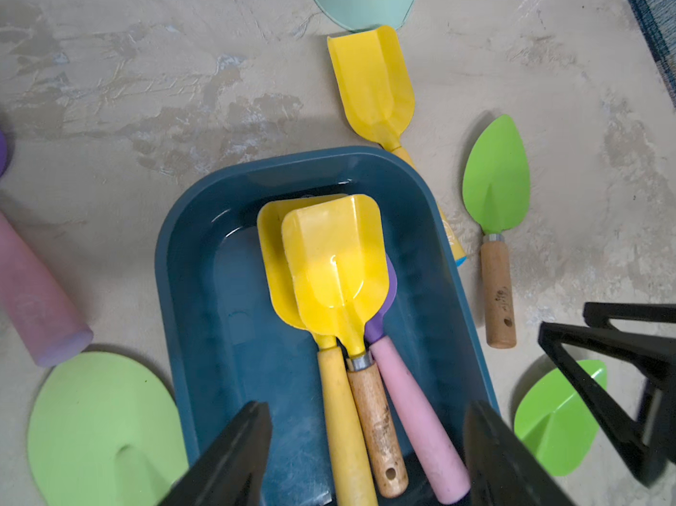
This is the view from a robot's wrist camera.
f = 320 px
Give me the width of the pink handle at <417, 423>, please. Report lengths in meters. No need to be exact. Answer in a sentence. The true width of the pink handle at <417, 423> is 0.02 m.
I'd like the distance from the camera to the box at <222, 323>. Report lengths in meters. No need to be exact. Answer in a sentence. Looking through the camera, the box at <222, 323> is about 0.22 m away.
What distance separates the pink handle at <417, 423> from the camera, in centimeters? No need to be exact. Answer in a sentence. In this image, the depth of the pink handle at <417, 423> is roughly 21 cm.
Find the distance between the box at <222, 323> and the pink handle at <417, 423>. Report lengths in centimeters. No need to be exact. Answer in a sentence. The actual distance between the box at <222, 323> and the pink handle at <417, 423> is close to 14 cm.
